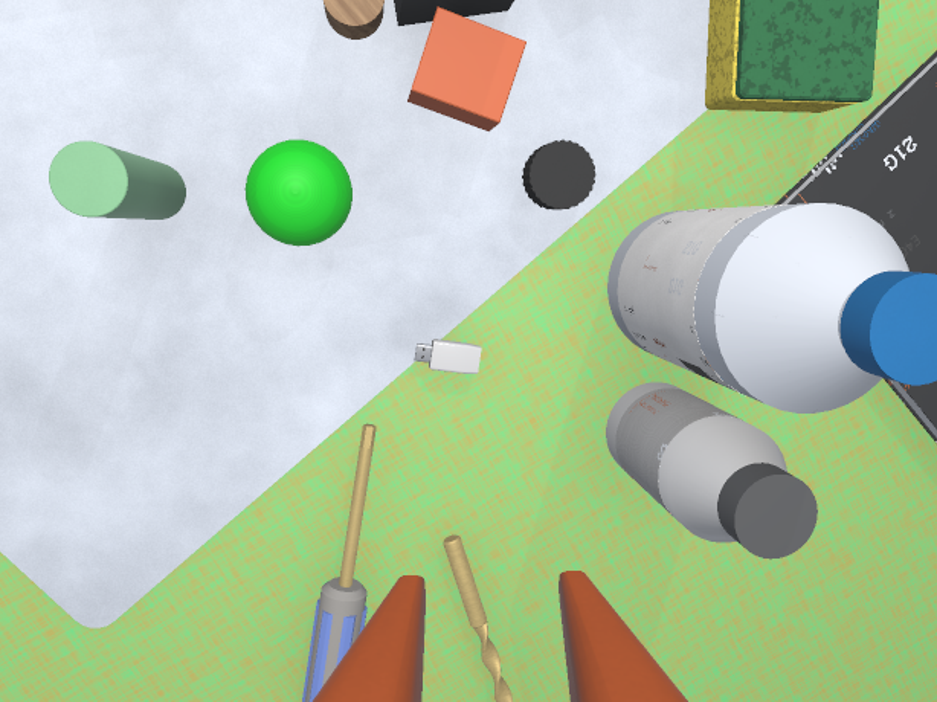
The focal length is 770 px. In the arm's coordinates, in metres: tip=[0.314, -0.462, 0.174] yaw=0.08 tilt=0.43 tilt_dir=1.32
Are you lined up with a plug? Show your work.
Plug: at (449, 356)
Spot straight below the gripper: (401, 328)
Gap right in the image ≈ 0.020 m
Gap up in the image ≈ -0.013 m
Image right, in the arm's axes = (cos(yaw), sin(yaw)) = (cos(0.08), sin(0.08)) = (0.997, 0.080)
Image up, in the arm's axes = (-sin(yaw), cos(yaw)) = (-0.080, 0.997)
Move = gap right × image right + gap up × image up = 0.020 × (0.997, 0.080) + (-0.013) × (-0.080, 0.997) = (0.021, -0.011) m
Goal = tip + move = (0.314, -0.462) + (0.021, -0.011) = (0.335, -0.473) m
Distance to move = √(0.021² + (-0.011)²) = 0.024 m
Lined up (within 0.02 m)? 0.024 ≥ 0.02, so no
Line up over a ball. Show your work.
Ball: at (298, 193)
Spot straight below the gripper: (401, 328)
Gap right in the image ≈ -0.038 m
Gap up in the image ≈ 0.060 m
Image right, in the arm's axes = (cos(yaw), sin(yaw)) = (cos(0.08), sin(0.08)) = (0.997, 0.080)
Image up, in the arm's axes = (-sin(yaw), cos(yaw)) = (-0.080, 0.997)
Move = gap right × image right + gap up × image up = -0.038 × (0.997, 0.080) + 0.060 × (-0.080, 0.997) = (-0.043, 0.057) m
Goal = tip + move = (0.314, -0.462) + (-0.043, 0.057) = (0.271, -0.405) m
Distance to move = √((-0.043)² + 0.057²) = 0.071 m
Lined up already (within 0.02 m)? 0.071 ≥ 0.02, so no
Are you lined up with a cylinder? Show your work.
Cylinder: at (115, 183)
Spot straight below the gripper: (401, 328)
Gap right in the image ≈ -0.093 m
Gap up in the image ≈ 0.063 m
Image right, in the arm's axes = (cos(yaw), sin(yaw)) = (cos(0.08), sin(0.08)) = (0.997, 0.080)
Image up, in the arm's axes = (-sin(yaw), cos(yaw)) = (-0.080, 0.997)
Move = gap right × image right + gap up × image up = -0.093 × (0.997, 0.080) + 0.063 × (-0.080, 0.997) = (-0.098, 0.055) m
Goal = tip + move = (0.314, -0.462) + (-0.098, 0.055) = (0.216, -0.407) m
Distance to move = √((-0.098)² + 0.055²) = 0.112 m
Lined up (within 0.02 m)? 0.112 ≥ 0.02, so no
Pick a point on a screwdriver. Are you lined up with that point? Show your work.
Screwdriver: at (341, 591)
Spot straight below the gripper: (401, 328)
Gap right in the image ≈ -0.034 m
Gap up in the image ≈ -0.115 m
Image right, in the arm's axes = (cos(yaw), sin(yaw)) = (cos(0.08), sin(0.08)) = (0.997, 0.080)
Image up, in the arm's axes = (-sin(yaw), cos(yaw)) = (-0.080, 0.997)
Move = gap right × image right + gap up × image up = -0.034 × (0.997, 0.080) + (-0.115) × (-0.080, 0.997) = (-0.025, -0.117) m
Goal = tip + move = (0.314, -0.462) + (-0.025, -0.117) = (0.289, -0.579) m
Distance to move = √((-0.025)² + (-0.117)²) = 0.120 m
Lined up (within 0.02 m)? 0.120 ≥ 0.02, so no
